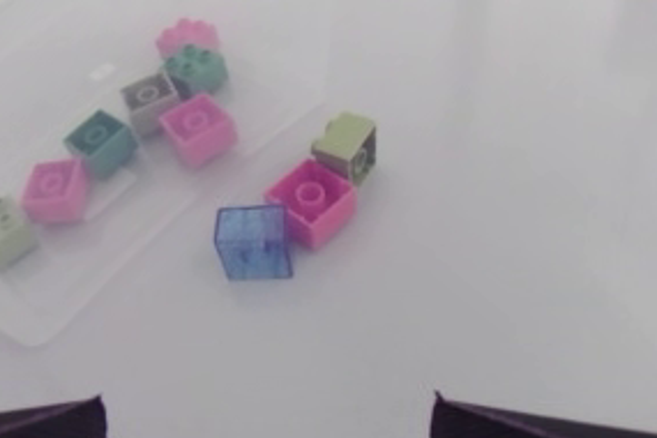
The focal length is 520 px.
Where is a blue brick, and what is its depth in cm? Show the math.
Position in the image: (252, 240)
Edge pixels: (215, 243), (291, 243)
Apparent size = 291 - 215 = 76 px
Physical size ≈ 3.3 cm
Distance from the camera = focal length · physical size / apparent size = 520 · 3.3 / 76 = 22.6 cm
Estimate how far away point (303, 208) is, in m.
0.24
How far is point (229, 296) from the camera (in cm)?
24.5
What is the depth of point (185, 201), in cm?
28.0
